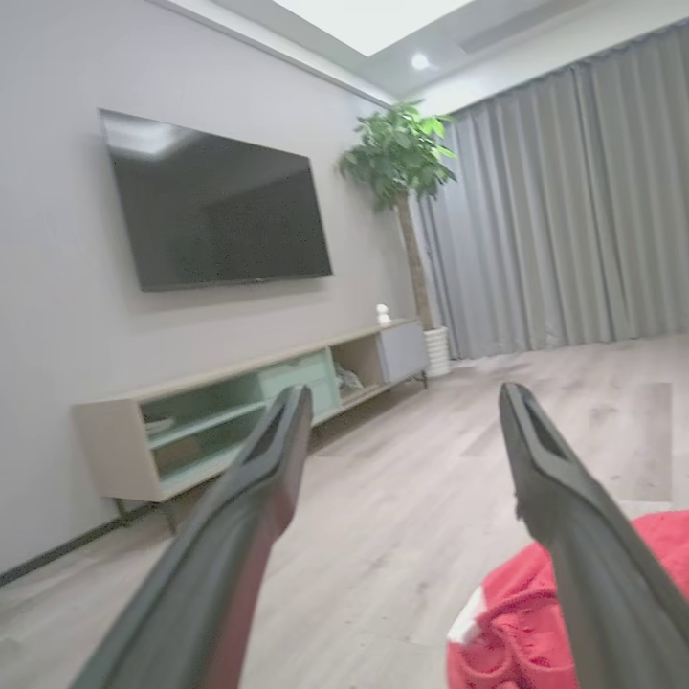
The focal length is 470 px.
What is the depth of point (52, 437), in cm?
166.7
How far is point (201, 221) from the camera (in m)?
2.150
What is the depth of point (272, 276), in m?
2.498
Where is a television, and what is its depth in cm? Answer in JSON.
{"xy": [219, 207], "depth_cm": 225.2}
